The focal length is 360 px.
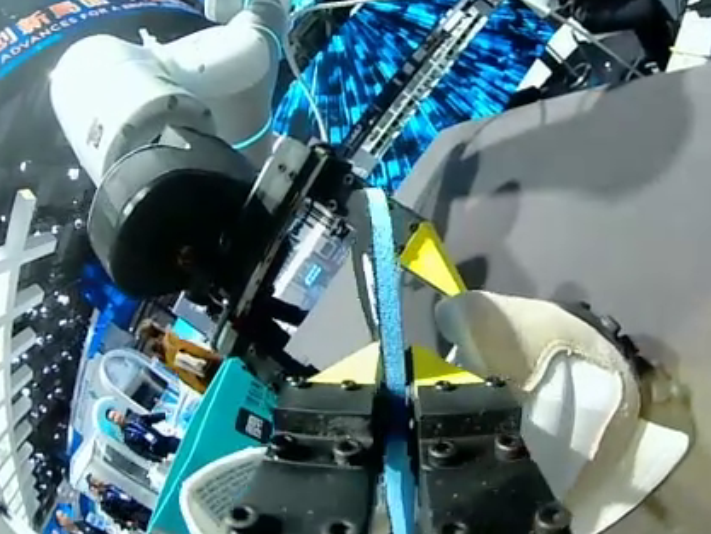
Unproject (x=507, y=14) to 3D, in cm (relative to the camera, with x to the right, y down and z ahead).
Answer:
(98.4, -170.1, 184.6)

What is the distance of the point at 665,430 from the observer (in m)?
0.097

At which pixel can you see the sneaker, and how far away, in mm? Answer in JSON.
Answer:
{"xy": [587, 396], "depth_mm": 93}

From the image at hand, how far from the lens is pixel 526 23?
6.048ft

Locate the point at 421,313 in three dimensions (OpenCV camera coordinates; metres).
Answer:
(0.074, 0.053, 0.405)

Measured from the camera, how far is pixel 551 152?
1.068ft

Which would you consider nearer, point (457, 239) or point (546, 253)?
point (546, 253)

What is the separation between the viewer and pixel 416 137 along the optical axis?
87.22 inches

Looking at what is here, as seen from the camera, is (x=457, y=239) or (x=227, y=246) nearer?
(x=227, y=246)

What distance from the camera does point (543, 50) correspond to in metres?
1.918

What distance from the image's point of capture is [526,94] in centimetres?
221.8

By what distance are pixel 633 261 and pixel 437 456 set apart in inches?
7.42

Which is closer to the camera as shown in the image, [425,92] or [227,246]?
[227,246]

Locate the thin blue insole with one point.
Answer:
(377, 270)

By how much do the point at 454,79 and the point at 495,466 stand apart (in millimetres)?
2467

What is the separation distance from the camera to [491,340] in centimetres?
10.3

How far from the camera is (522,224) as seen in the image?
0.315m

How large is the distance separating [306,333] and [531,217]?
2.188 feet

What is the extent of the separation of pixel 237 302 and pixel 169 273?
0.047m
